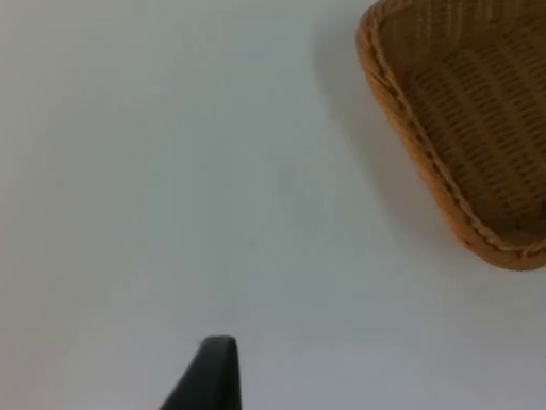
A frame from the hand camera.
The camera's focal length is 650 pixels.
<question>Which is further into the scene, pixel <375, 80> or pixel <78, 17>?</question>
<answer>Pixel <78, 17></answer>
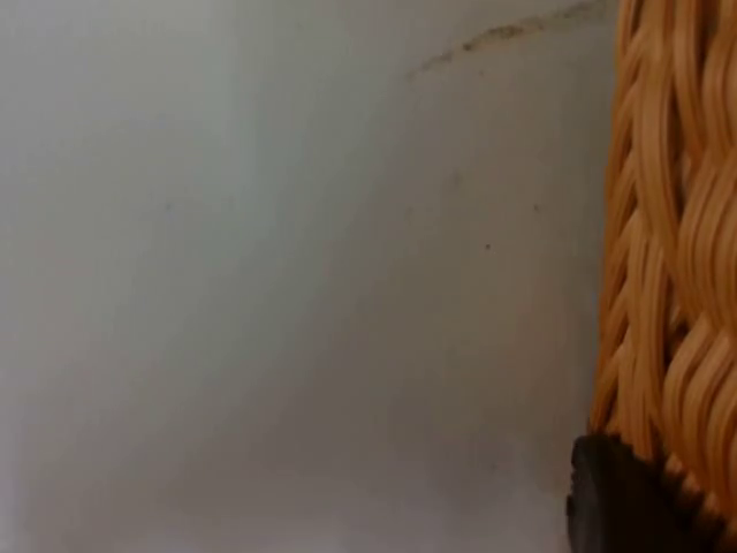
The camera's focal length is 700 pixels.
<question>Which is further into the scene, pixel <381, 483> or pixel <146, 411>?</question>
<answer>Pixel <381, 483></answer>
